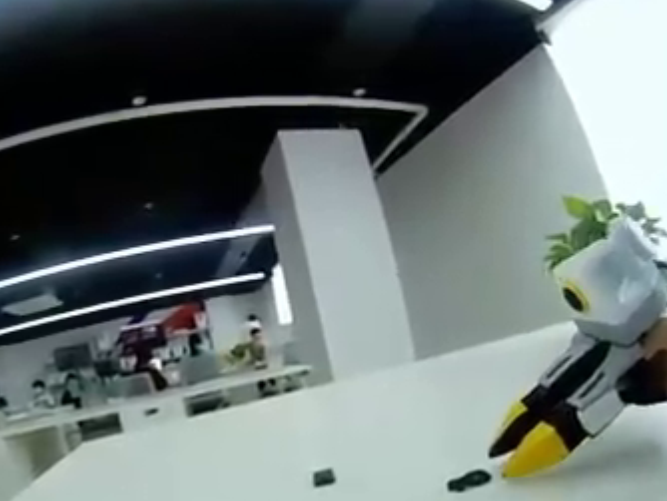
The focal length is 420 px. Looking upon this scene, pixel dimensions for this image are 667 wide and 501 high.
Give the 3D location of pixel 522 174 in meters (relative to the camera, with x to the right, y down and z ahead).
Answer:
(1.321, -0.596, 2.769)

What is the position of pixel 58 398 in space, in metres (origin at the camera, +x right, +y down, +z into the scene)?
(-2.181, 1.060, 2.687)

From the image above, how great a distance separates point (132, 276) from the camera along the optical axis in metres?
4.758

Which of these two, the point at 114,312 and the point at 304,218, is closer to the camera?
the point at 304,218

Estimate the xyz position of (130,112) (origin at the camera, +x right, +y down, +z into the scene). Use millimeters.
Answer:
(-1383, -1063, 2678)

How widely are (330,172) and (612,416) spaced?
3386 millimetres

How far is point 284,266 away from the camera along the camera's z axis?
3.590 m

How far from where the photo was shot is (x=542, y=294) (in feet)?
8.846

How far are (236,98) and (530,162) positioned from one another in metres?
2.088

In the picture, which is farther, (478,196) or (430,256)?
(430,256)

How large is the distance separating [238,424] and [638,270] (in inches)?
28.51

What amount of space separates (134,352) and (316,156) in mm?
3013

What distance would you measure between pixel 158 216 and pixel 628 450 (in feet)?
14.567

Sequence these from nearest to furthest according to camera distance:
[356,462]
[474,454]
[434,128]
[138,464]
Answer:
[474,454], [356,462], [138,464], [434,128]

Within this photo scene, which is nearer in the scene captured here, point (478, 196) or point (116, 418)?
point (116, 418)

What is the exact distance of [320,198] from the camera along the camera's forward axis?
3.414 meters

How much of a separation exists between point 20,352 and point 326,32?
482.1 cm

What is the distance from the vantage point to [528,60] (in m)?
2.544

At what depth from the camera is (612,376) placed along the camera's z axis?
24.0cm

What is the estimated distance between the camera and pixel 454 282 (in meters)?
3.521

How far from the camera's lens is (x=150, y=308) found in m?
4.827

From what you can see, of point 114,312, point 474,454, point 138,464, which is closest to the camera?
point 474,454

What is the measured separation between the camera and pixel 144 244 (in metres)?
4.376
